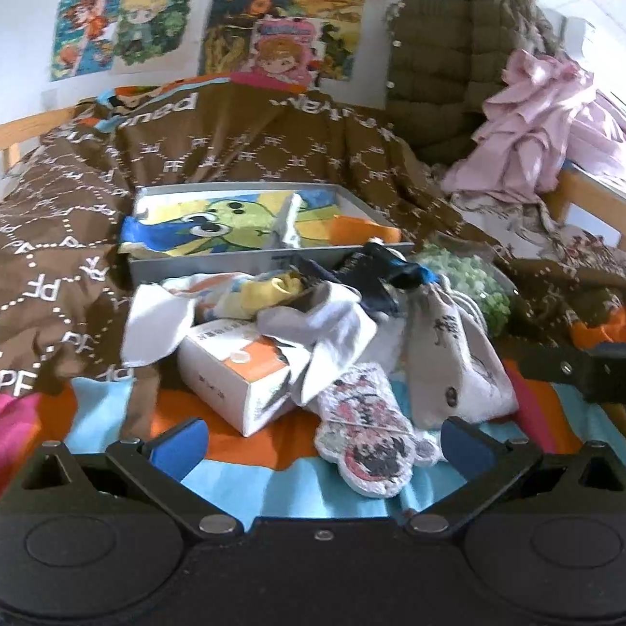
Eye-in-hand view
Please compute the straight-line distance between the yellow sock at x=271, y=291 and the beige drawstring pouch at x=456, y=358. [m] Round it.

Around 0.14 m

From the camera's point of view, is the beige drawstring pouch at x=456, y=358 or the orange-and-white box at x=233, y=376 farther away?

The beige drawstring pouch

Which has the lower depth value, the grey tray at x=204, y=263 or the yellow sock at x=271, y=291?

The yellow sock

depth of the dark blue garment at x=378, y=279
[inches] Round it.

Around 11 in

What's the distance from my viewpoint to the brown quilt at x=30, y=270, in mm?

Around 245 mm

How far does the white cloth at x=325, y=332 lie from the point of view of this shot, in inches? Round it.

Around 10 in

